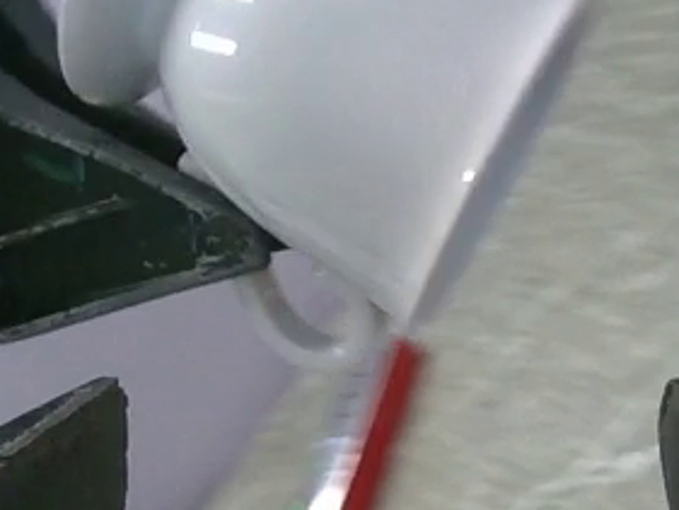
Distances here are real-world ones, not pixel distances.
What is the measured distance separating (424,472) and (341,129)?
1.771 ft

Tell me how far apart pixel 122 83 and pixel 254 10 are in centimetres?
3.7

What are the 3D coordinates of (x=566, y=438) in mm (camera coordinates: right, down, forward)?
(149, 120, 609)

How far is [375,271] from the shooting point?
196mm

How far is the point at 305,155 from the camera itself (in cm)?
19.3

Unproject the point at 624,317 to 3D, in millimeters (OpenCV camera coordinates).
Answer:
(193, 43, 629)

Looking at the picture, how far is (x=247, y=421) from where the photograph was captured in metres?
0.92

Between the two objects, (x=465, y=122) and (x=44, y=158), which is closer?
(x=465, y=122)

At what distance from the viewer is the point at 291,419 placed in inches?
34.24

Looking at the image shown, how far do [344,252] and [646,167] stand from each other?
1.810ft

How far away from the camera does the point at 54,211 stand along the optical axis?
0.794ft

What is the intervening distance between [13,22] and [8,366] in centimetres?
61.0

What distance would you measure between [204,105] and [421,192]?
50mm

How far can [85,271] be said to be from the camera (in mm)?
244

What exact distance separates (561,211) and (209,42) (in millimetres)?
579

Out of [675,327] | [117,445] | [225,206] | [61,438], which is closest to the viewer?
[61,438]

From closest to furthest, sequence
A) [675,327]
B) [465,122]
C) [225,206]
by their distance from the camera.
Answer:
[465,122], [225,206], [675,327]

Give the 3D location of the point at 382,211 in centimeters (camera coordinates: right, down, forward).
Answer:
(0.9, -0.9, 18.9)

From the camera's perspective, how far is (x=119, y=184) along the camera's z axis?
0.771 feet

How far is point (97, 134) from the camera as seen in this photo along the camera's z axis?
0.24 meters

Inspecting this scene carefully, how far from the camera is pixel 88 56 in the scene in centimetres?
20.7
